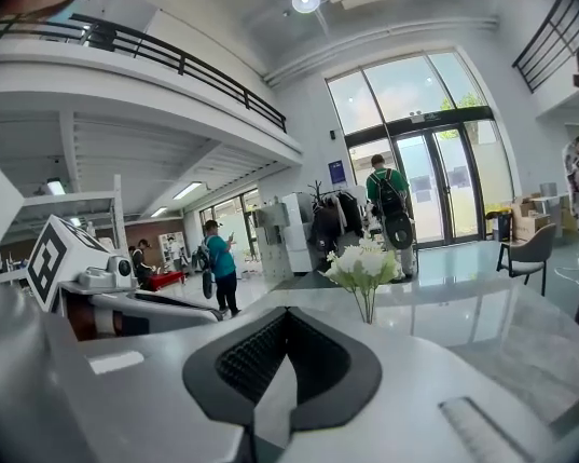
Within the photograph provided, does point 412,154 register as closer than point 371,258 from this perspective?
No

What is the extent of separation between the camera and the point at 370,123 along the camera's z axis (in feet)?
9.508

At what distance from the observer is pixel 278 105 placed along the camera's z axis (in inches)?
140.70

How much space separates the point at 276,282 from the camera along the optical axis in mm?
3518

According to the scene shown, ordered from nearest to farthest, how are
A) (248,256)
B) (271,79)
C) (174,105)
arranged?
(174,105) → (271,79) → (248,256)

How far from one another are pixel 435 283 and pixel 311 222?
9.574 ft

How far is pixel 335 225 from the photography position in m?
2.672

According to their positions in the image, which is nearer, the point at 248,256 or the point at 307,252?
the point at 307,252

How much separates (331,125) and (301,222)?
2221mm

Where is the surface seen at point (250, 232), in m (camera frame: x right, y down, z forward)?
(-1.131, 0.032, 4.698)

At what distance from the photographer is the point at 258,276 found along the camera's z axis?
4170 mm

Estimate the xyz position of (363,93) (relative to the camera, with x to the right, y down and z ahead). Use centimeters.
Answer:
(165.2, -307.5, 280.0)

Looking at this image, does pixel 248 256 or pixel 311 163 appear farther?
pixel 248 256

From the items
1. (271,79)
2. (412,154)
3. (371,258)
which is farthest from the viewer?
(271,79)

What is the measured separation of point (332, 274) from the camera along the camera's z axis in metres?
0.335

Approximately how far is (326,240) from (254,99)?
318.1 cm

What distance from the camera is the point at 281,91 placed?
136.54 inches

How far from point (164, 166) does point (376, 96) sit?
457.2 centimetres

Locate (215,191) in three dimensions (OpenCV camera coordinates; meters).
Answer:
(-2.290, -1.223, 4.718)

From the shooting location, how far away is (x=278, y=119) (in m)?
3.417

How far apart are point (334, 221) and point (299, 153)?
1.903 metres

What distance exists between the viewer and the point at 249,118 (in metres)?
2.130

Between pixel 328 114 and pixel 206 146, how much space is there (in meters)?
2.636
